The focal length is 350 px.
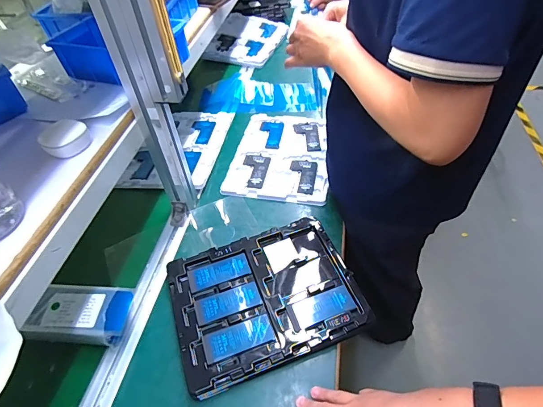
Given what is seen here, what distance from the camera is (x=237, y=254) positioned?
61.5 cm

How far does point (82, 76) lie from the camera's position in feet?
2.078

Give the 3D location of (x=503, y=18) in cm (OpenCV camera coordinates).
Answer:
(19.4, -15.5, 29.0)

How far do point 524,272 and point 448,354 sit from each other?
524mm

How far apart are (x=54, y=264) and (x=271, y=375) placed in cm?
30.9

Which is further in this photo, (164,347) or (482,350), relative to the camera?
(482,350)

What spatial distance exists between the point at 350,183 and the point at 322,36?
237mm

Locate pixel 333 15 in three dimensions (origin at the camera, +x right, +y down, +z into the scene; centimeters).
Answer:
(11.0, -33.4, 62.6)

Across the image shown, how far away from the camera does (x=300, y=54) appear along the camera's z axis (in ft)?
1.855

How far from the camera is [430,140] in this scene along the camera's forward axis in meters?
0.380

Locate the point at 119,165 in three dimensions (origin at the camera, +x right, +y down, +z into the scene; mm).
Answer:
(-232, -58, 552)

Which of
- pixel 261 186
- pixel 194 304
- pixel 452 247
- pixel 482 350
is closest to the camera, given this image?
pixel 194 304

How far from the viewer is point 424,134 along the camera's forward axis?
1.245ft

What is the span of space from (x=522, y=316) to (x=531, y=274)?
0.201 metres

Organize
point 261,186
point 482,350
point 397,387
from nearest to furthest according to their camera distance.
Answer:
point 261,186, point 397,387, point 482,350

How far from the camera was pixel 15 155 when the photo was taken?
53.5 centimetres

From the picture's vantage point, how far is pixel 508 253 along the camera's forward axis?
1.532m

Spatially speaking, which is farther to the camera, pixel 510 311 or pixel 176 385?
pixel 510 311

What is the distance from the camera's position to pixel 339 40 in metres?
0.497

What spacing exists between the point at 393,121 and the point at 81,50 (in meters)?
0.507

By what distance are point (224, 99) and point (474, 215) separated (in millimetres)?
1310

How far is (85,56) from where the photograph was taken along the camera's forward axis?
59.4 centimetres

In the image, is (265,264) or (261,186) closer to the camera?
(265,264)
